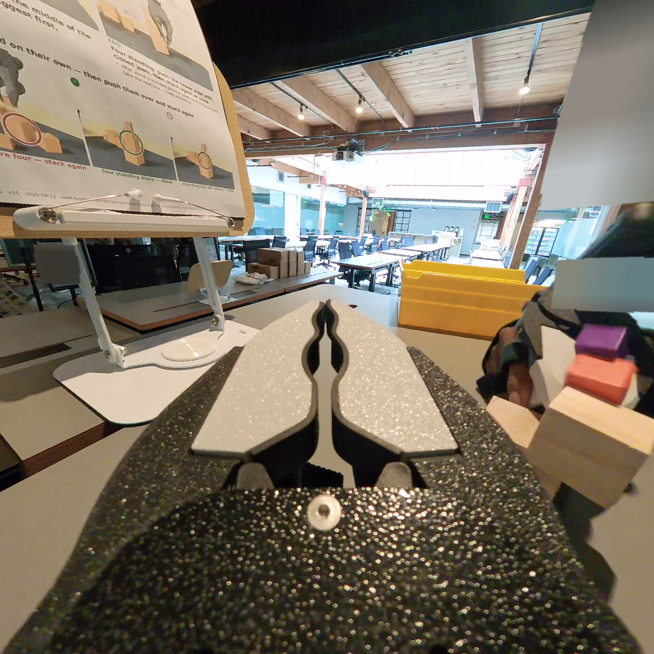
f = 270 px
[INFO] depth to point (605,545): 17 cm
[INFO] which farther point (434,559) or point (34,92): Point (34,92)
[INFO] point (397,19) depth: 200 cm
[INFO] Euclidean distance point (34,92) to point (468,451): 39 cm
